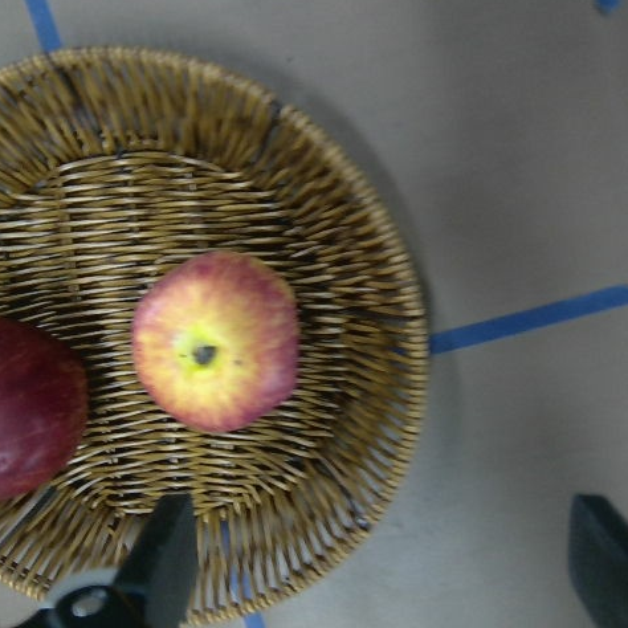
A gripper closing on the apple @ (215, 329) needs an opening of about 0.069 m.
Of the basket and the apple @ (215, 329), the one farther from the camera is the basket.
